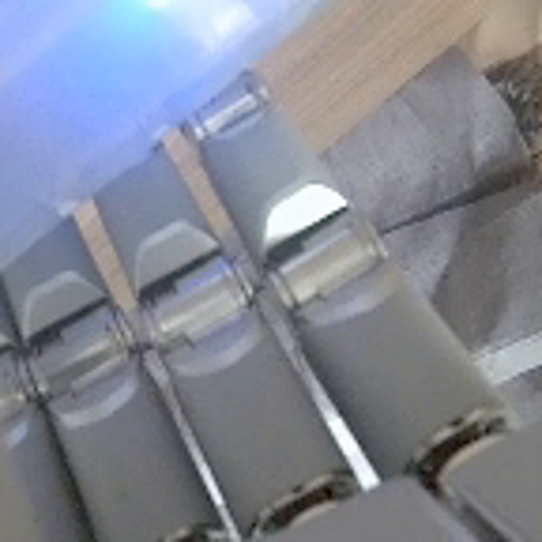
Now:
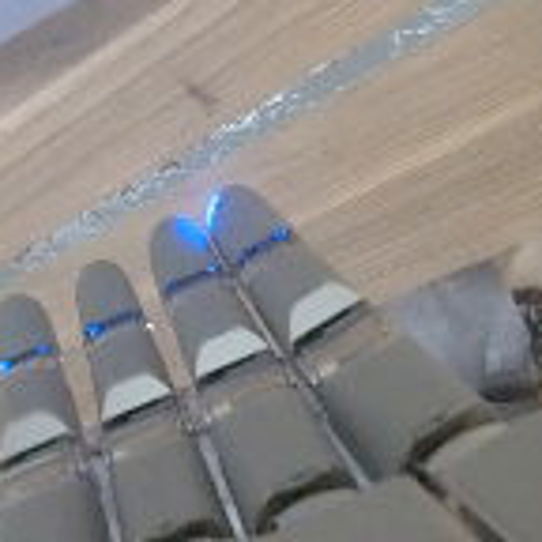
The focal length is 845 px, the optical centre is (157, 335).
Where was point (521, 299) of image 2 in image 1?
[495, 78]
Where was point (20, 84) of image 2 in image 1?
out of view
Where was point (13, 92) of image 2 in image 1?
out of view
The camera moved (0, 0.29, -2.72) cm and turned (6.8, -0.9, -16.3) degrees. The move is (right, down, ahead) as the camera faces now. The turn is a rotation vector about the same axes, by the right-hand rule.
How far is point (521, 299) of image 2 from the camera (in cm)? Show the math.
Match in image 1: (495, 78)
Lens distortion: small, but non-square pixels can throw off triangulation
Estimated depth ~ 49.9 cm
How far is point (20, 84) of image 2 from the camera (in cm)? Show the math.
Match in image 1: out of view, so can't triangulate
Estimated depth ~ 26.1 cm
